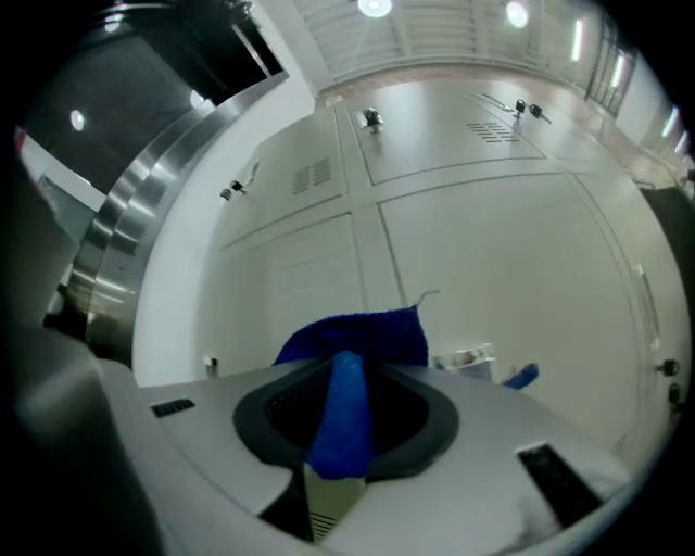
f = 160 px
the pale door at (488,273) to point (290,325) dist	17.9cm.
point (297,275) to point (365,210) dist	9.9cm.
point (416,293) to point (376,201) dist	10.5cm.
point (340,306) to point (253,317) dist	11.0cm.
point (416,293) range from camera	12.1cm.
depth of the pale door at (488,273)	10.6cm.
point (290,325) depth value	15.1cm.
